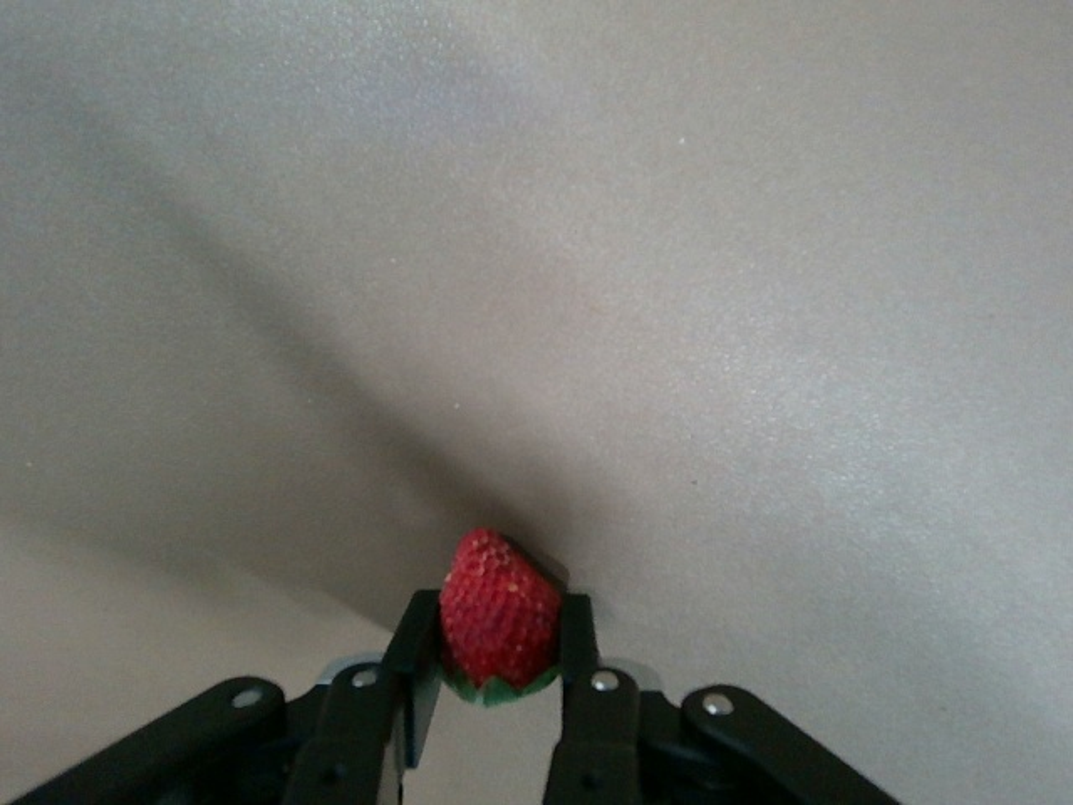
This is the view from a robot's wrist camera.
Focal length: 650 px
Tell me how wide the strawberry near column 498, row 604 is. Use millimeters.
28 millimeters
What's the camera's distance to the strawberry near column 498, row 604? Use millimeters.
144 millimeters
